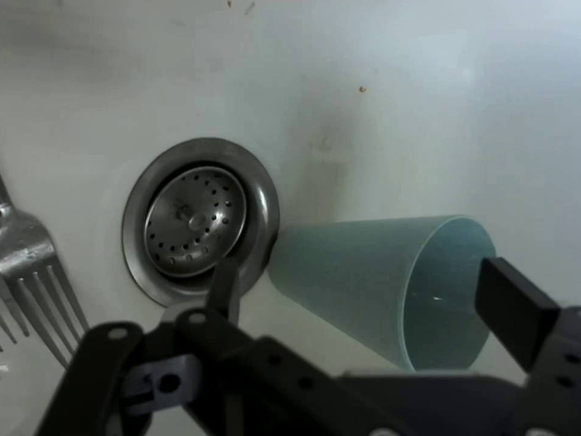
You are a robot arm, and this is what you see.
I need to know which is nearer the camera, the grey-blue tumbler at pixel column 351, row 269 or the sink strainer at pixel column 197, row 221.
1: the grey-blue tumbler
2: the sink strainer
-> 1
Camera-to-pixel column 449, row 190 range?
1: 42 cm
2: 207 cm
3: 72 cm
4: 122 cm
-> 1
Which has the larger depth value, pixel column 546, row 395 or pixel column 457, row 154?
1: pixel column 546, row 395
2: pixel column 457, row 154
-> 2
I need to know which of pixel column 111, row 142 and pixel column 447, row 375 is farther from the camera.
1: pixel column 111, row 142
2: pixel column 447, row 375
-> 1
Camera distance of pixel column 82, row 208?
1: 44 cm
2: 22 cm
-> 2
